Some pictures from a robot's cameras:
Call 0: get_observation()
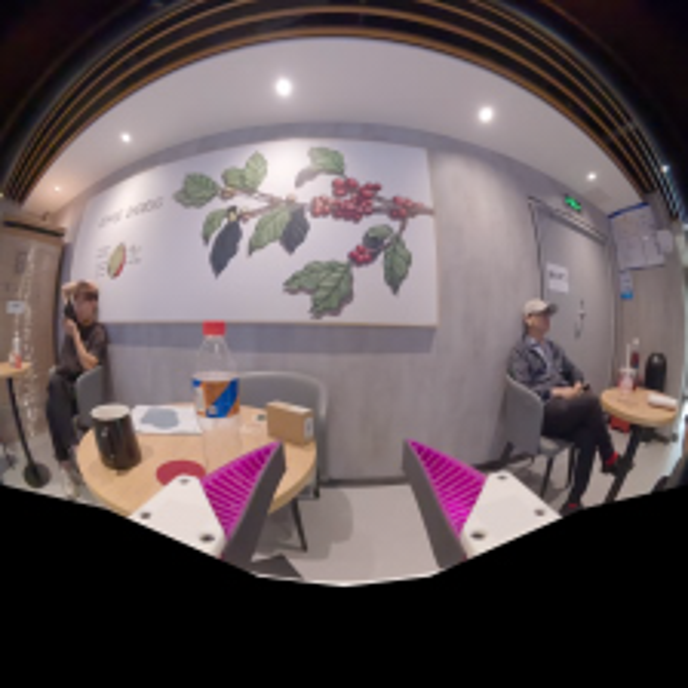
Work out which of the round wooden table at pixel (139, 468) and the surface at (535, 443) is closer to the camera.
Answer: the round wooden table at pixel (139, 468)
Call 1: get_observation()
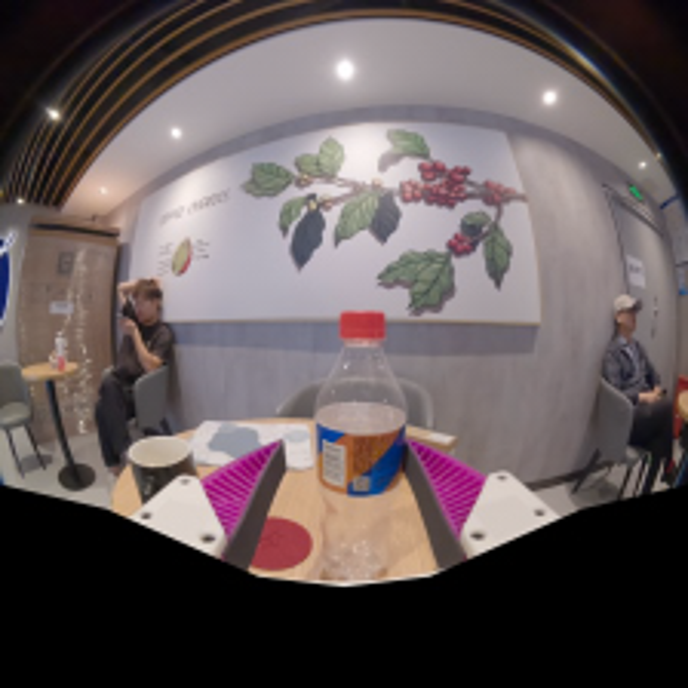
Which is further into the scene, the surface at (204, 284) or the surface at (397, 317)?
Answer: the surface at (204, 284)
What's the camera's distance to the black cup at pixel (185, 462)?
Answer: 0.8 feet
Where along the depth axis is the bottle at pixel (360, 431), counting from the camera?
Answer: 0.5 feet
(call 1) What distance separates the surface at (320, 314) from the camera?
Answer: 4.5 feet
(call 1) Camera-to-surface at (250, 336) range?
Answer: 5.0 feet
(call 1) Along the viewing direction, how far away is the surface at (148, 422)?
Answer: 4.5 feet
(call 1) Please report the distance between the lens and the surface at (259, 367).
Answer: 5.0 feet
